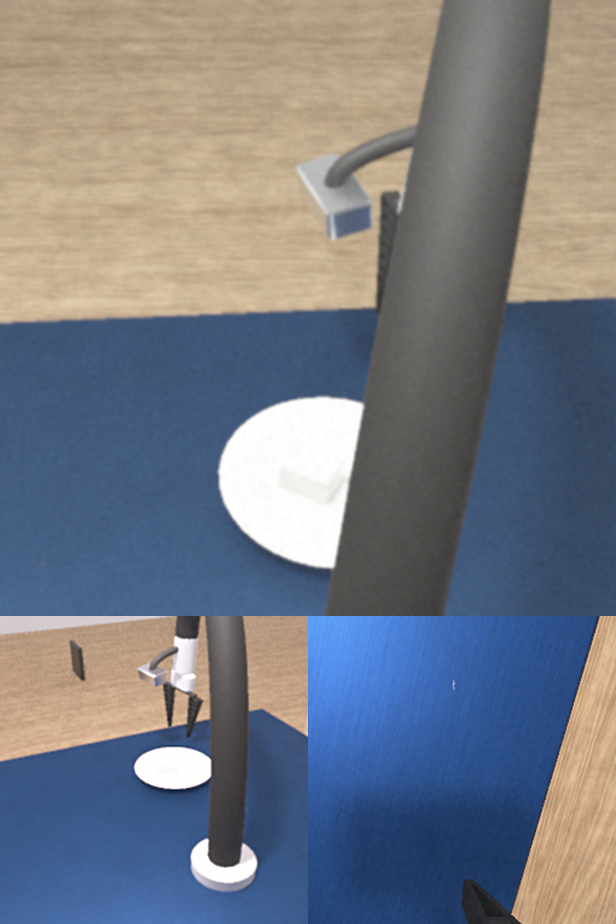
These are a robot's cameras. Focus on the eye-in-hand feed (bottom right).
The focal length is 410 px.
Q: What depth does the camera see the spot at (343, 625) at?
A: Close to 133 mm.
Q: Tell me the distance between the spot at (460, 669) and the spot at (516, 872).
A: Estimated: 78 mm.
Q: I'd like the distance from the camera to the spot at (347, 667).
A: About 136 mm from the camera.
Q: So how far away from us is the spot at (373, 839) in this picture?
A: The depth is 149 mm.
